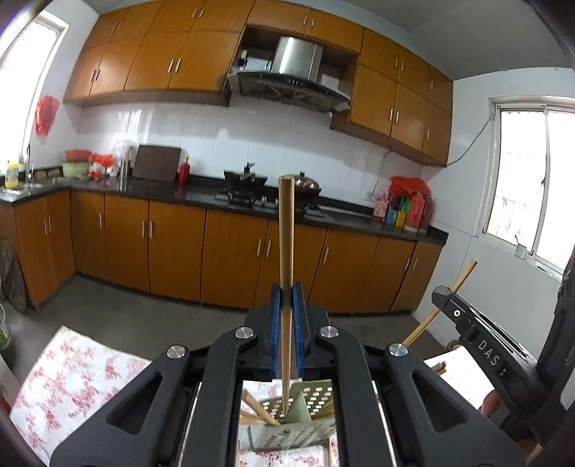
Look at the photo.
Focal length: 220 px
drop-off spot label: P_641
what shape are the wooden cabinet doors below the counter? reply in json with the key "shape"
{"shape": "rectangular"}

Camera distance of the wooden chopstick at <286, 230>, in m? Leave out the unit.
0.10

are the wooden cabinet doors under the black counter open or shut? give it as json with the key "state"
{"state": "shut"}

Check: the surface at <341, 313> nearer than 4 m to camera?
yes

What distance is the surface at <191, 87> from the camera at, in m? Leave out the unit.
1.16

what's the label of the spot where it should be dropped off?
P_641

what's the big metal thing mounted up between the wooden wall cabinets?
it's a kitchen range hood.

